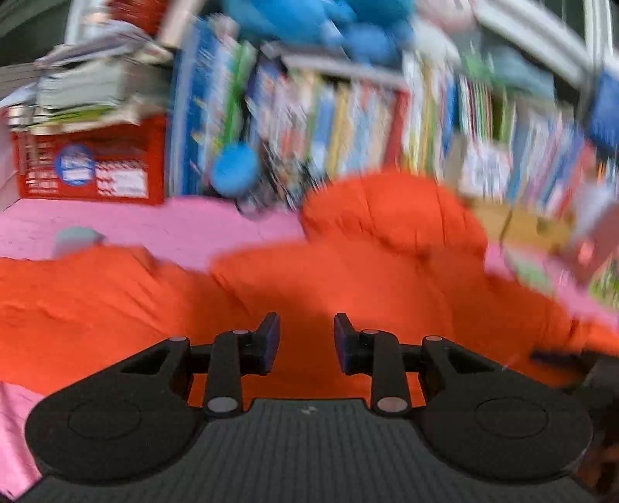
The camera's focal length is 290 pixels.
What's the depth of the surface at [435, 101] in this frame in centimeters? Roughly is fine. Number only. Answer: 42
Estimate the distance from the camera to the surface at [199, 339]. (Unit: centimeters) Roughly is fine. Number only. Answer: 17
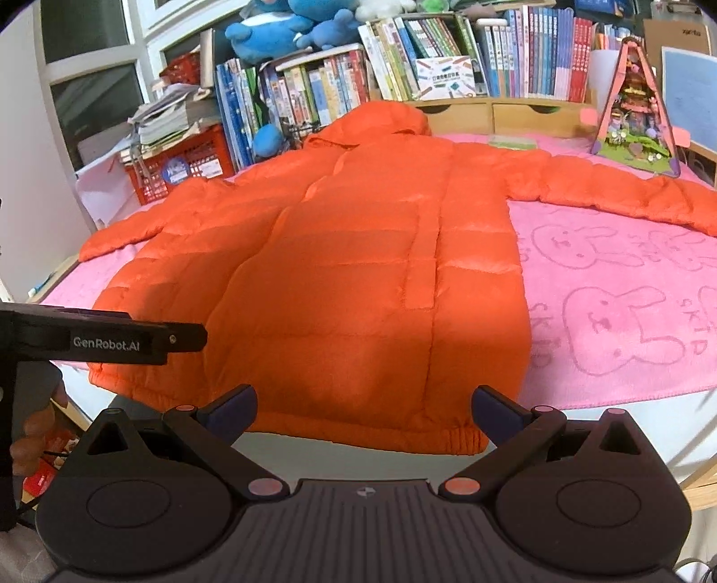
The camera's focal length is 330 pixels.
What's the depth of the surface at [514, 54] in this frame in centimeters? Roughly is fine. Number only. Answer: 49
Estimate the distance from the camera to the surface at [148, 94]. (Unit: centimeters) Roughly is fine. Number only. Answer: 77
